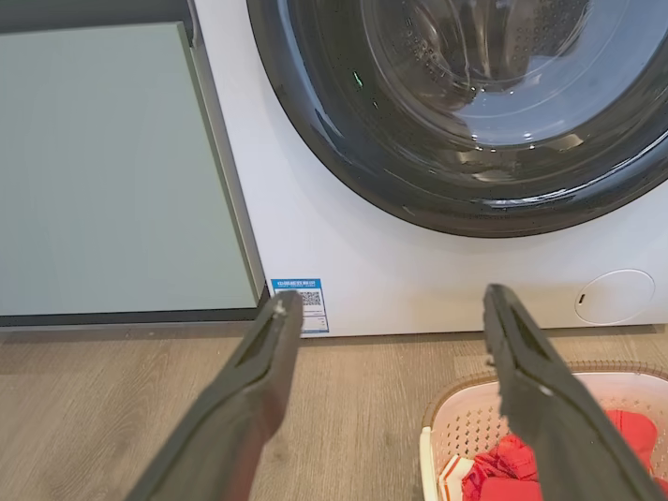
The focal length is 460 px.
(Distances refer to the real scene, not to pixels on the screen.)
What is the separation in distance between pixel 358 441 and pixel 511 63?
48.9cm

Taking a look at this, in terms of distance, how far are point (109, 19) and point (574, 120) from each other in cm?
47.2

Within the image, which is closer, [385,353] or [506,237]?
[506,237]

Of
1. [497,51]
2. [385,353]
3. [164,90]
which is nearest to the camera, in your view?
[497,51]

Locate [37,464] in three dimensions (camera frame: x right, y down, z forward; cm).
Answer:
(-38.2, 27.7, 64.7)

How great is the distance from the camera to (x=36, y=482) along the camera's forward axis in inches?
24.64

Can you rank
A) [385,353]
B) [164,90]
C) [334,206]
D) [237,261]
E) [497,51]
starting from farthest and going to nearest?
[385,353] → [237,261] → [334,206] → [164,90] → [497,51]

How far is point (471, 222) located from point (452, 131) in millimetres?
104

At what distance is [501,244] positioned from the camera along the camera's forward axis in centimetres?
56.2

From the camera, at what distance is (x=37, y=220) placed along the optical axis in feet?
2.047

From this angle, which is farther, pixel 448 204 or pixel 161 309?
pixel 161 309

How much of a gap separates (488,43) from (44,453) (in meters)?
0.751

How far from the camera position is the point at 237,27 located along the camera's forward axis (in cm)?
44.0

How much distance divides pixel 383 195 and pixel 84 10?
33.3cm

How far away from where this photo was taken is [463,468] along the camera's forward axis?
48.8 centimetres

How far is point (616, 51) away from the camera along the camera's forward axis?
1.376 feet

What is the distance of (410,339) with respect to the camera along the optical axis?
719 mm

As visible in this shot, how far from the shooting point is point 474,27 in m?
0.438

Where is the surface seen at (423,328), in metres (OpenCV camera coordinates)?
(0.134, 0.117, 0.680)

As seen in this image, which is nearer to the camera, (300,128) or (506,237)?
(300,128)

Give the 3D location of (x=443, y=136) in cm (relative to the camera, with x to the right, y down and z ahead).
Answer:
(11.9, -12.5, 48.6)

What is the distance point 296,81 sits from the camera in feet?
1.454

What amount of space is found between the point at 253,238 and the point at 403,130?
0.822ft
